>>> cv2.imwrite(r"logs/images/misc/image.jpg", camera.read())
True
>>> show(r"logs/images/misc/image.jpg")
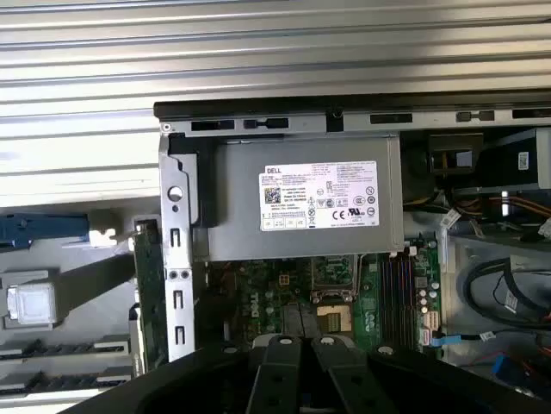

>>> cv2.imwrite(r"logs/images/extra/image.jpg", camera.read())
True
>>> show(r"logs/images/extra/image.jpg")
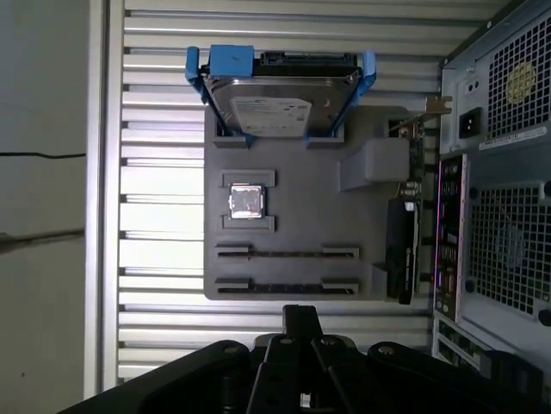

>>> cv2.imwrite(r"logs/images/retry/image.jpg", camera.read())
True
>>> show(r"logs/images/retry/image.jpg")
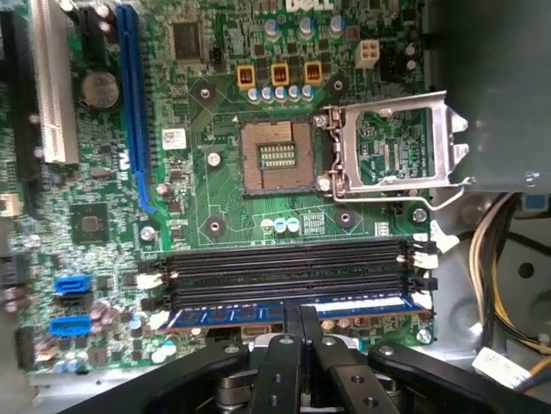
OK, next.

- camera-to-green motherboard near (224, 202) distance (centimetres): 19.6
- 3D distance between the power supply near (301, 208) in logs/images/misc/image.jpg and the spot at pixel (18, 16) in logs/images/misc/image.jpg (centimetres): 40.2
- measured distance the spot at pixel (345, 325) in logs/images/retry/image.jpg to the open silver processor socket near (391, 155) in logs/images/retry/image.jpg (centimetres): 9.9
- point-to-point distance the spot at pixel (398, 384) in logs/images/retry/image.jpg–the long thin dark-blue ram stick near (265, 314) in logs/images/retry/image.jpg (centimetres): 9.4
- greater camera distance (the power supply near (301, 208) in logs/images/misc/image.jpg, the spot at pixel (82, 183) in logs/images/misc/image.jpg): spot at pixel (82, 183) in logs/images/misc/image.jpg
